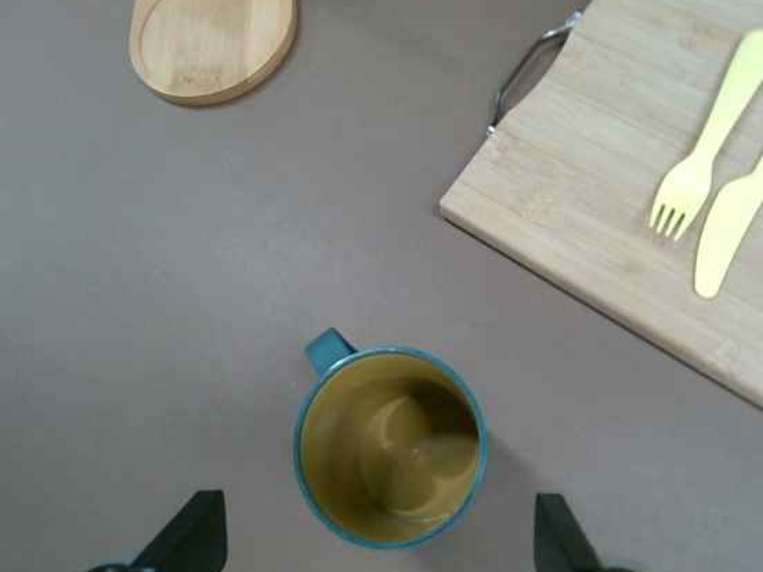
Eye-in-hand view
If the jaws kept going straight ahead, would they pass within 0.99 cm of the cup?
no
